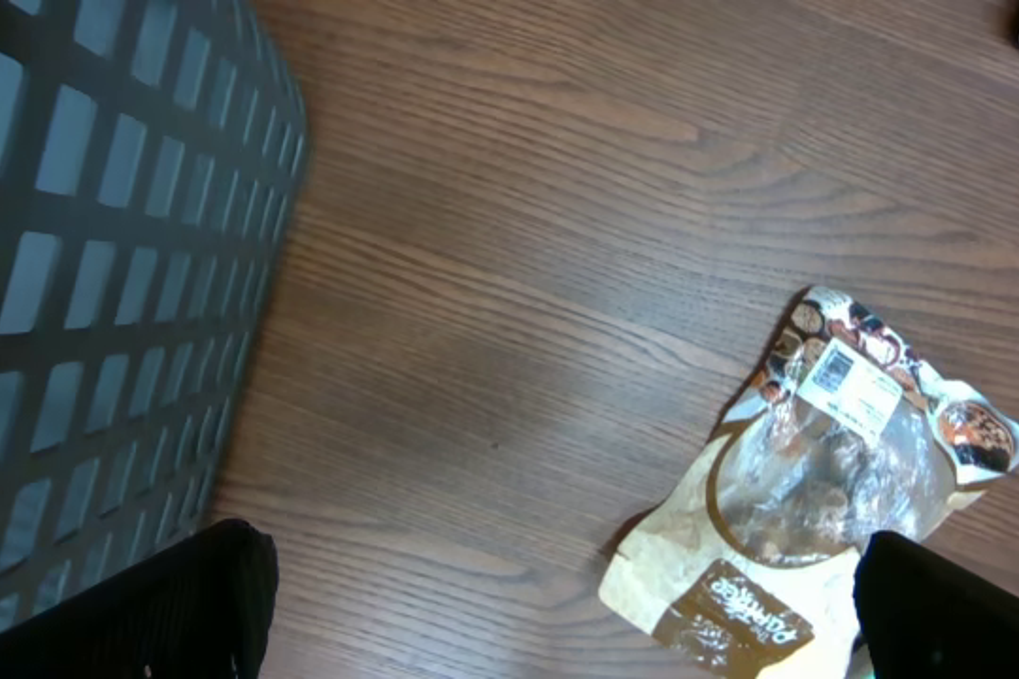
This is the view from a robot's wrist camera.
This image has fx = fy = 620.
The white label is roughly 4.9 centimetres across.
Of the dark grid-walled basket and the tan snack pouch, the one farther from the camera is the tan snack pouch.
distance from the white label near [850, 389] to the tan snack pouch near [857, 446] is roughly 3.2 centimetres
